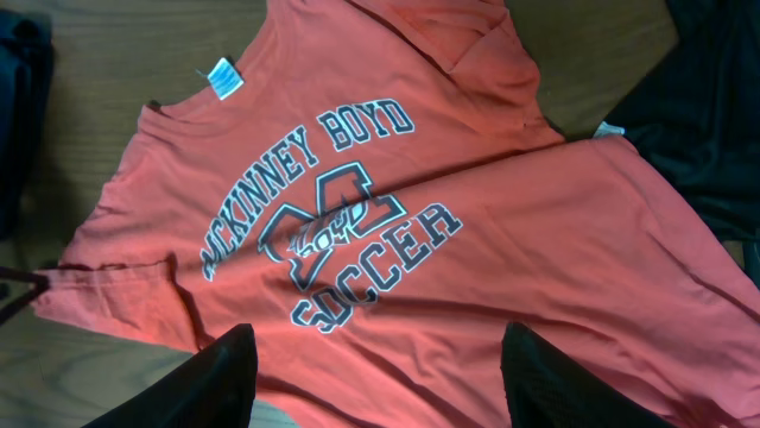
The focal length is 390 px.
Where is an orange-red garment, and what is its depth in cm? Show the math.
Position in the image: (323, 212)
Endpoints: (93, 213), (694, 213)
Span in the image = 694 - 93 = 601 px
True span ≈ 64.4 cm
Depth = focal length * true span / span in the image = 390 * 64.4 / 601 = 41.8 cm
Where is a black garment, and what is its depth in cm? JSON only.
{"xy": [25, 35], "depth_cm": 44.6}
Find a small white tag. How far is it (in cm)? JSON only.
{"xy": [226, 79], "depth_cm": 43.2}
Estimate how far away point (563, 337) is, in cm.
38.0
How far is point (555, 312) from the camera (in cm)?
38.2
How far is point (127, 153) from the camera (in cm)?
44.6
